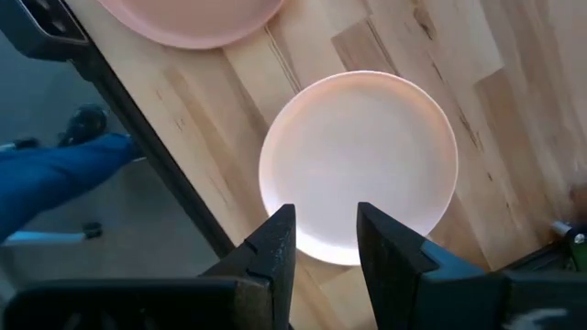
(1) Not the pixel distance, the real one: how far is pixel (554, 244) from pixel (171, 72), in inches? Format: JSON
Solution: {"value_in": 17.0}
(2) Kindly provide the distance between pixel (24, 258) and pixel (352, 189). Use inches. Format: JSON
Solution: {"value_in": 61.3}
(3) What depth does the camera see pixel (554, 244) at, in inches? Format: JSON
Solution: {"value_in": 12.6}
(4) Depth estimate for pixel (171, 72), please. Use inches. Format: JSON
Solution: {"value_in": 10.6}
